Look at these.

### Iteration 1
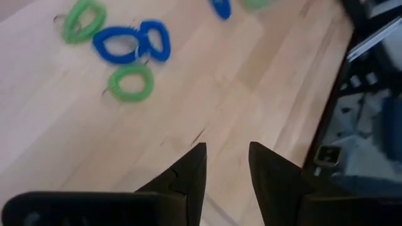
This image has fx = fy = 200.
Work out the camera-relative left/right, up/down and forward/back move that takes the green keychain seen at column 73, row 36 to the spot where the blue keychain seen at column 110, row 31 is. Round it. 0.03 m to the right, 0.01 m up and 0.02 m forward
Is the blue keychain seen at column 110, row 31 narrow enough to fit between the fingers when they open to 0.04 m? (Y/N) N

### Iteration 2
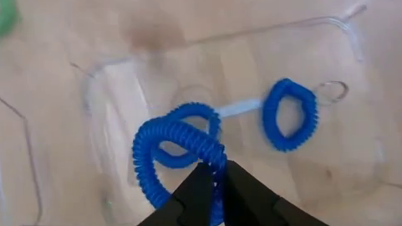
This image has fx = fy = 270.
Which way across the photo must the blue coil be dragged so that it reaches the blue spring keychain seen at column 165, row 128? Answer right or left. left
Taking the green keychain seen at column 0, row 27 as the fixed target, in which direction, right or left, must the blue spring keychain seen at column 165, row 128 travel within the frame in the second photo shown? left
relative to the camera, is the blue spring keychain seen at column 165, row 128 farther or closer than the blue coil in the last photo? closer
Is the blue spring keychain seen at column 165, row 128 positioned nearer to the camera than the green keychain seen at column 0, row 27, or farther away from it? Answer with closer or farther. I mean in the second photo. closer
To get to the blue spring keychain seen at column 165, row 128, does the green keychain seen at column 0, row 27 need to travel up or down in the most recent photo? down
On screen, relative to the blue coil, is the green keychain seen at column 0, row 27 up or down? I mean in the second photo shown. up
